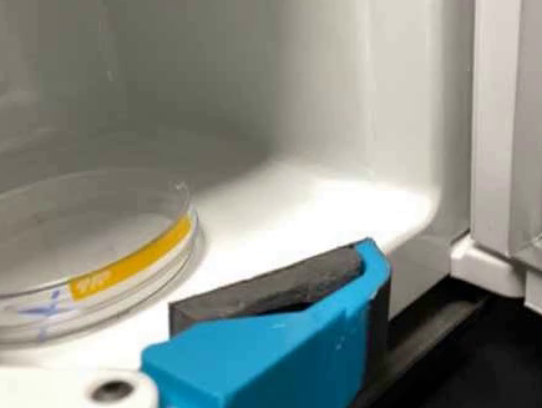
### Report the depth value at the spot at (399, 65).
Around 0.20 meters

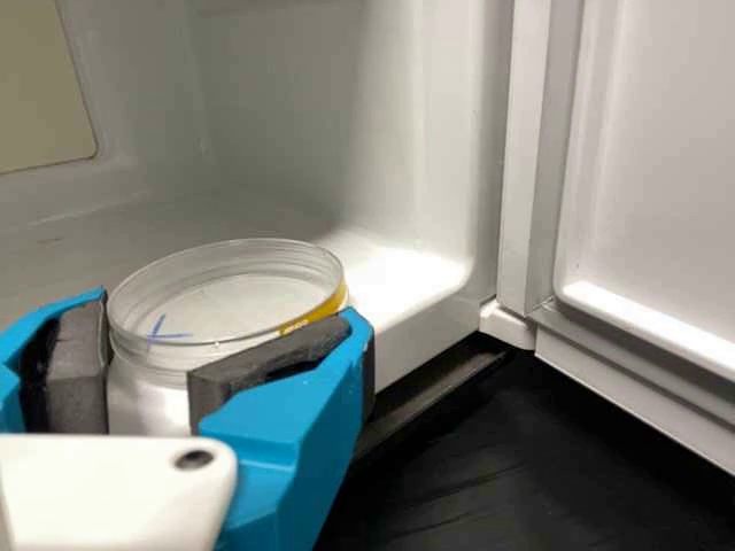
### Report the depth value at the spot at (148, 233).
Around 0.33 meters

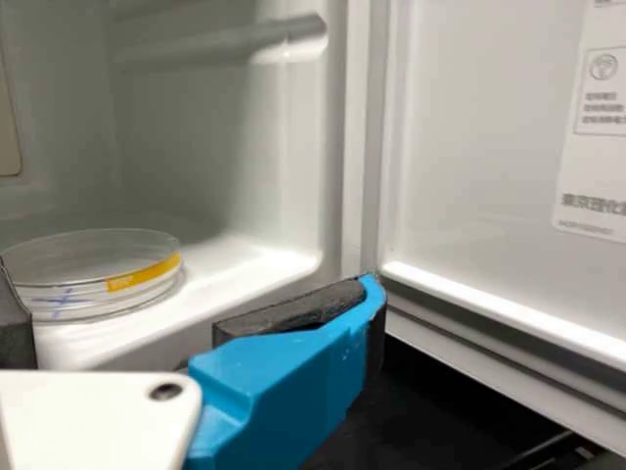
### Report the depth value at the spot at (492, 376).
Around 0.21 meters

